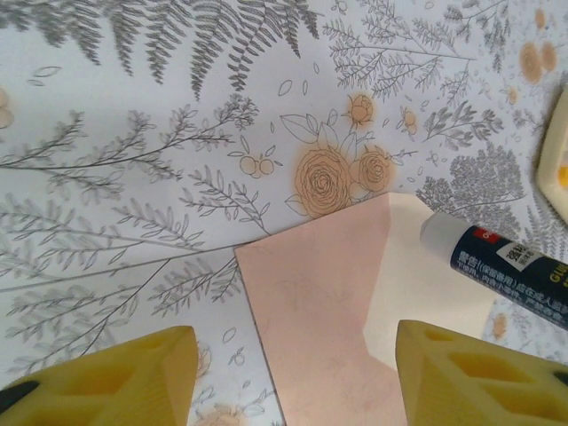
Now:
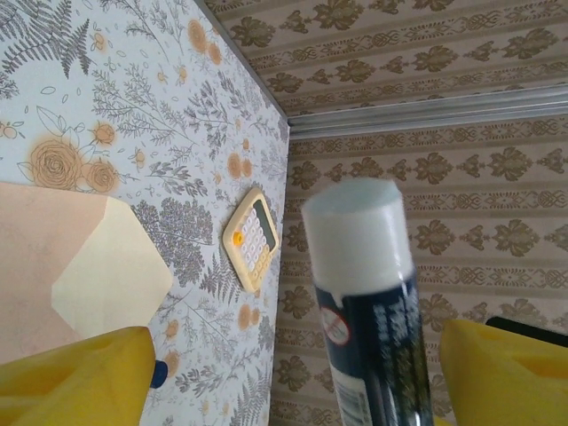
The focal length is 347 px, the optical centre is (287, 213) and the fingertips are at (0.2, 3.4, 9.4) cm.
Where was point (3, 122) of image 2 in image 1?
[256, 158]
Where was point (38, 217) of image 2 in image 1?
[325, 257]
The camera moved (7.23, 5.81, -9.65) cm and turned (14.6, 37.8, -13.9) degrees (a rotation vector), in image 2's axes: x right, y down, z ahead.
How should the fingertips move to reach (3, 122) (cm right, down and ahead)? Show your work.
Match in image 1: (256, 158)
Lens distortion: small
With the camera's turn undone = (256, 158) rotated by (-14.6, -37.8, 13.9) degrees = (-22, 204)
Disparity in y = 204 - 122 = 82 px
Pixels from centre = 204 - 213 = -9 px
Depth = (focal length · move down - pixels from centre · move ahead) / disparity = (347 · 5.81 - (-9) · (-9.65)) / 82 = (2016.07 - 86.85) / 82 = 1929.22 / 82 = 23.5 cm
Right of the camera ≈ -19.4 cm
Down from the camera ≈ -6.2 cm
From the fingertips = (right, down, depth) - fingertips = (-19.4, -6.2, 23.5) - (0.2, 3.4, 9.4) = (-19.6, -9.6, 14.1) cm
Between the fingers? no
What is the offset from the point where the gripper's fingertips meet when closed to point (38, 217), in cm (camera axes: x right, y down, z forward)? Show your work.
Match in image 1: (325, 257)
Lens distortion: small
With the camera's turn undone = (325, 257) rotated by (-14.6, -37.8, 13.9) degrees = (38, 349)
Disparity in y = 349 - 217 = 132 px
Pixels from centre = 349 - 213 = 136 px
Depth = (focal length · move down - pixels from centre · move ahead) / disparity = (347 · 5.81 - 136 · (-9.65)) / 132 = (2016.07 - (-1312.4)) / 132 = 3328.47 / 132 = 25.2 cm
Right of the camera ≈ -18.3 cm
Down from the camera ≈ 0.3 cm
From the fingertips = (right, down, depth) - fingertips = (-18.3, 0.3, 25.2) - (0.2, 3.4, 9.4) = (-18.5, -3.1, 15.8) cm
Between the fingers? no
